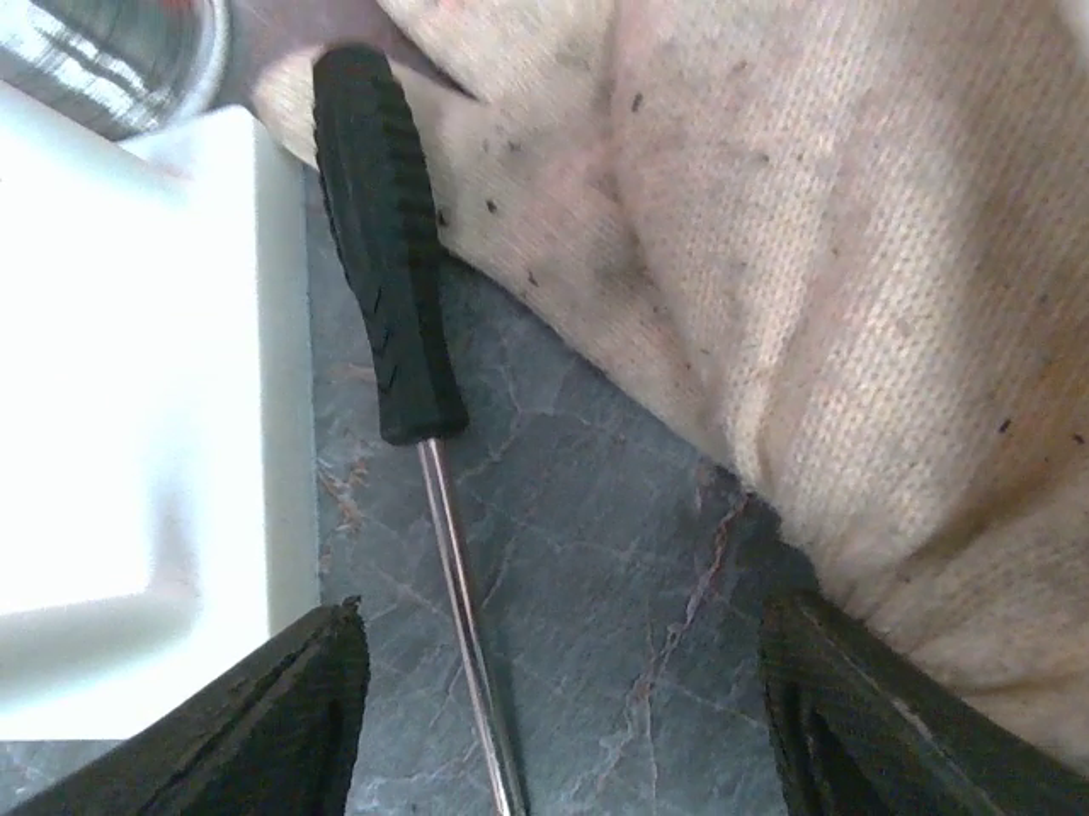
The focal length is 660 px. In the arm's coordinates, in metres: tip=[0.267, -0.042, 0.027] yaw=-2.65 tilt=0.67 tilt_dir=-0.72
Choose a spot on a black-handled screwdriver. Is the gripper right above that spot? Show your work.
Black-handled screwdriver: pixel (390, 272)
Spot straight below the gripper: (577, 612)
Error right in the picture ≈ -0.027 m
Error up in the picture ≈ 0.057 m
Picture right, in the arm's axes = (cos(yaw), sin(yaw)) = (cos(-2.65), sin(-2.65)) = (-0.882, -0.472)
Picture up, in the arm's axes = (-sin(yaw), cos(yaw)) = (0.472, -0.882)
Move = error right * picture right + error up * picture up = -0.027 * (-0.882, -0.472) + 0.057 * (0.472, -0.882) = (0.051, -0.038) m
New position = tip + move = (0.267, -0.042) + (0.051, -0.038) = (0.318, -0.080) m
Distance to move = sqrt(0.051^2 + (-0.038)^2) = 0.064 m
Lined up (within 0.02 m)? 0.064 >= 0.02, so no
